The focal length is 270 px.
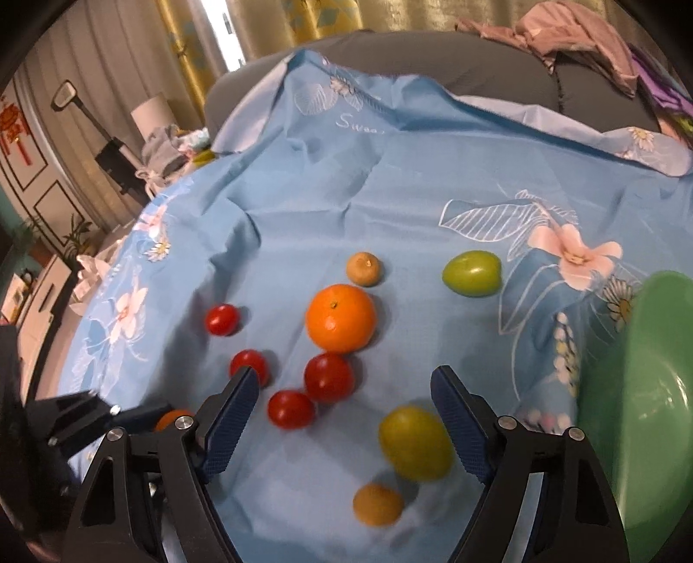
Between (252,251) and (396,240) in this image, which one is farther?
(252,251)

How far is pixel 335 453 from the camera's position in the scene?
14.2cm

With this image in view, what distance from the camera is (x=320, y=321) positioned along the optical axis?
0.542 feet

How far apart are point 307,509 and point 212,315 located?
16.3 centimetres

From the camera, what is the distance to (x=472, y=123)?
0.343 metres

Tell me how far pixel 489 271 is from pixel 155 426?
0.264 metres

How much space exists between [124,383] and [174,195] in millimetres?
354

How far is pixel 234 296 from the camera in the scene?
0.234 metres

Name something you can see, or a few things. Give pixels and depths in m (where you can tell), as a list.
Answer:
- green bowl [649,411]
- held orange [172,417]
- yellow-green fruit [415,442]: 0.112 m
- tomatoes [329,378]: 0.150 m

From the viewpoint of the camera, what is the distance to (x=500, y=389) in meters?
0.140

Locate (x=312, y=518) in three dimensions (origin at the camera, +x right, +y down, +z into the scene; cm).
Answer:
(-1.9, 13.1, 11.7)

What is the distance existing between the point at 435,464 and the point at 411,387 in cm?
5.7

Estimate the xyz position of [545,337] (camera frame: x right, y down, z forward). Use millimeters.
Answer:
(125, 25, 130)

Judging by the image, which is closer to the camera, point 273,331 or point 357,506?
point 357,506

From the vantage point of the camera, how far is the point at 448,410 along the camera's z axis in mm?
92

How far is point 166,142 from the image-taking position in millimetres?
497

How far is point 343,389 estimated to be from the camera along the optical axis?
150 mm

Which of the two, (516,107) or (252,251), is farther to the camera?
(516,107)
